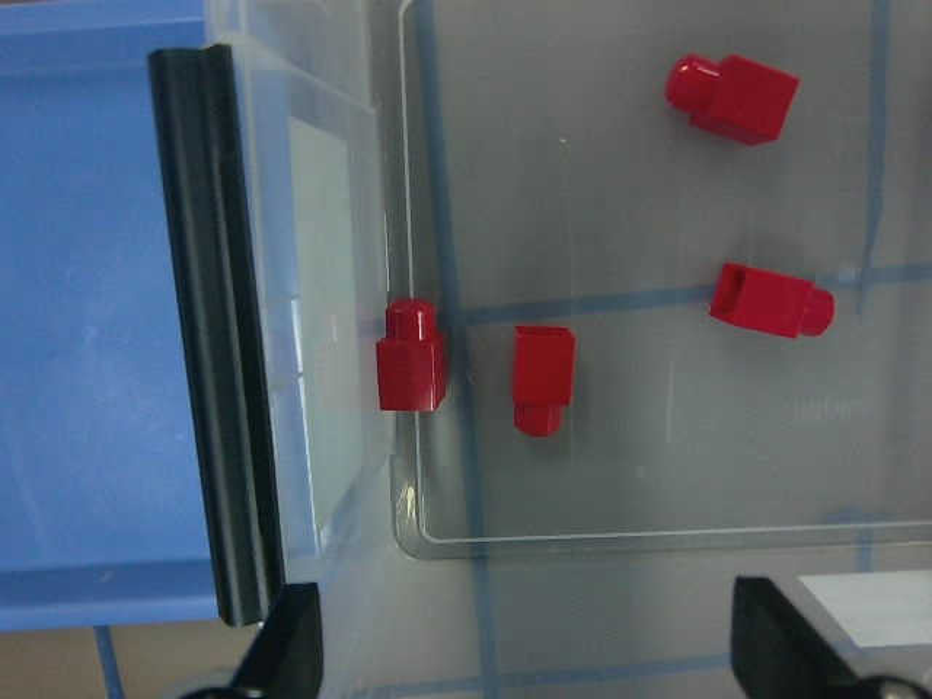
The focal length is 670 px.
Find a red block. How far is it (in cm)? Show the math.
Position in the image: (736, 98)
Opposite edges: (671, 74), (785, 115)
Size in the image = √((785 − 671)² + (115 − 74)²) = 121 px
Actual size ≈ 6.0 cm
Depth = focal length × actual size / size in the image = 670 × 6.0 / 121 = 33.2 cm
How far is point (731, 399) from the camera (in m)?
0.395
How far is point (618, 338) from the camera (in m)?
0.388
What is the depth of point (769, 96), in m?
0.332
